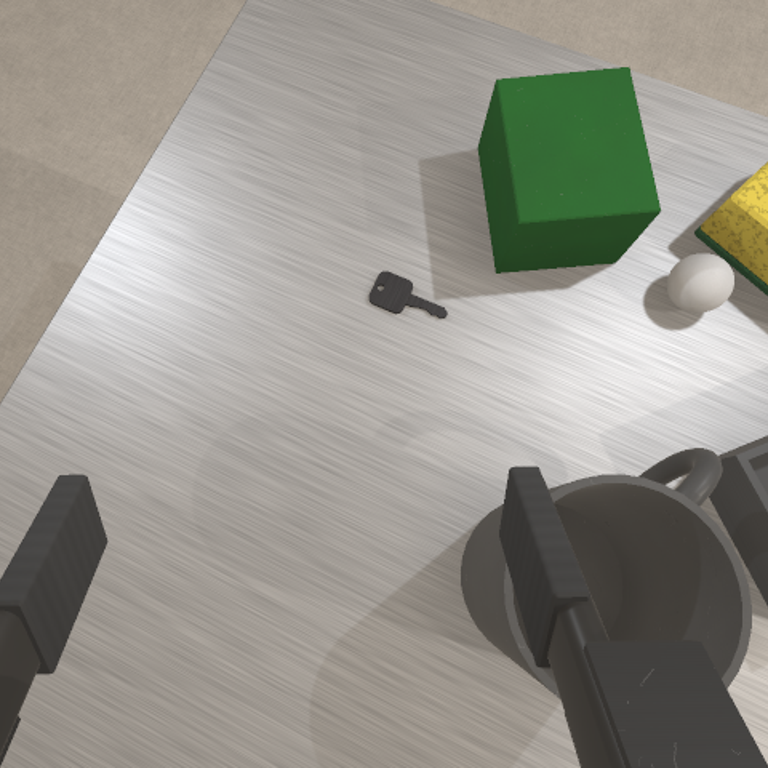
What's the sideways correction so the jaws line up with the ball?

right 19 cm

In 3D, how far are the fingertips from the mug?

24 cm

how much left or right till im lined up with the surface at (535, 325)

right 12 cm

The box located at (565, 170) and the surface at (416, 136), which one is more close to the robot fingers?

the box located at (565, 170)

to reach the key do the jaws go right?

yes

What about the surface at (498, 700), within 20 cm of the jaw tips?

no

